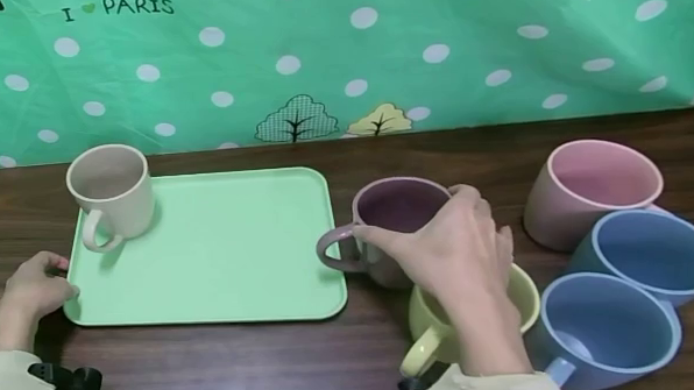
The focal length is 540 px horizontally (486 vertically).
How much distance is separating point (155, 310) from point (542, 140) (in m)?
0.53

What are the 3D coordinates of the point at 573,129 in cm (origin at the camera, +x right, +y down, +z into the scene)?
(26.7, -8.9, 79.3)

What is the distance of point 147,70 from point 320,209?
266 millimetres

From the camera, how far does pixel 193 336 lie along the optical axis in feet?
1.79

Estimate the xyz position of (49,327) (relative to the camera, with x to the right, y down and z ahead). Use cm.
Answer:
(-31.5, 16.2, 52.6)

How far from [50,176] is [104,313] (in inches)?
9.97

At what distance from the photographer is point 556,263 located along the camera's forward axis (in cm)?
65.4

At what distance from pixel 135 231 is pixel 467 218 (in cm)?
35.6

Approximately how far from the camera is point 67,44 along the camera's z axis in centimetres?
52.2

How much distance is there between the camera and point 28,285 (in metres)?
0.46

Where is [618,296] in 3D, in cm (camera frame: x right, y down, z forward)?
(20.7, 9.2, 52.1)

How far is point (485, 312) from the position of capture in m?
0.42

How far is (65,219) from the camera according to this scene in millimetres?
610

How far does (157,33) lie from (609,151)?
0.45 meters

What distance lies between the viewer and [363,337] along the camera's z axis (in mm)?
569

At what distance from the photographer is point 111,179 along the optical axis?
0.54m

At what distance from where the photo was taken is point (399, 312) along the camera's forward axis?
1.918 feet
